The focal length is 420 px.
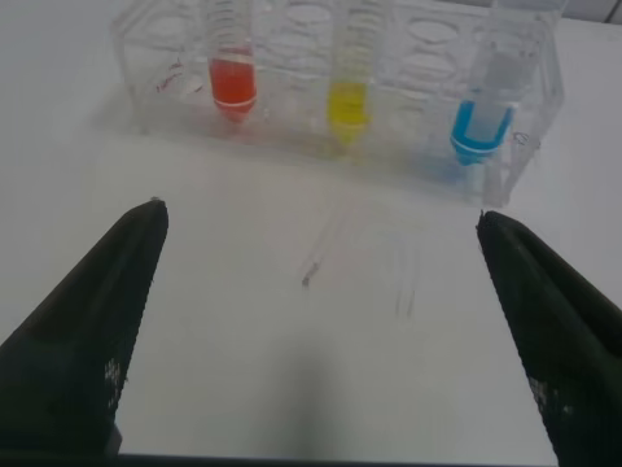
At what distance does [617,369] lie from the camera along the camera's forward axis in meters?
0.076

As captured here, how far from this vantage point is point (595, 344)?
80 mm

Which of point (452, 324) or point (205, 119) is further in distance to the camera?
point (205, 119)

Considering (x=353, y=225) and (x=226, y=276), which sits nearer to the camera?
(x=226, y=276)

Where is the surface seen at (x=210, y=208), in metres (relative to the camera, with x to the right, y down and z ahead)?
(-0.062, -0.015, 0.255)

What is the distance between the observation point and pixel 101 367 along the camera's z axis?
0.079 meters

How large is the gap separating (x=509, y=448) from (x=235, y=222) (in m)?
0.175

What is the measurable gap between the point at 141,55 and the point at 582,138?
0.352m

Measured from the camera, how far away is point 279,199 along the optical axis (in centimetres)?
25.9

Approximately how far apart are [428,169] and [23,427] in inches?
9.95

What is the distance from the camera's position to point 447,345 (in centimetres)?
20.4

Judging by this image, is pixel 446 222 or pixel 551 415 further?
pixel 446 222

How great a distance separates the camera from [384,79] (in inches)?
9.13

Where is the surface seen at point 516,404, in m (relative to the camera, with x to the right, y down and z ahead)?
(0.091, 0.075, 0.189)

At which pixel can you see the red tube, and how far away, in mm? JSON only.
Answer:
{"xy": [232, 79], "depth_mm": 252}

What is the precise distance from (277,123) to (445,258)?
5.59 inches

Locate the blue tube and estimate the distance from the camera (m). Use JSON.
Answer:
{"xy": [481, 127], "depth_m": 0.230}

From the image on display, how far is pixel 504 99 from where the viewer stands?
0.214m

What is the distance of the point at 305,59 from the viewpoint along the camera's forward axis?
239 millimetres
